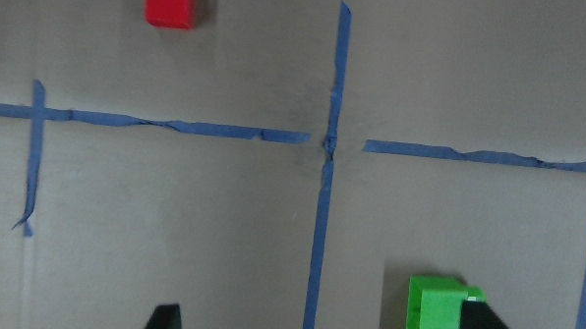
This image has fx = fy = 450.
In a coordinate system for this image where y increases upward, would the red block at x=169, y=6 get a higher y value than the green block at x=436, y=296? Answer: Yes.
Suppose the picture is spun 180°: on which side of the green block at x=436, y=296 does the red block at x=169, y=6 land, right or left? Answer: Right.
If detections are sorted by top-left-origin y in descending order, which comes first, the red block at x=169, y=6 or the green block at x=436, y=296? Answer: The green block.
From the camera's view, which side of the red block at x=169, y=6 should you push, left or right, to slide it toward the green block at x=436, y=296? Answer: Left.
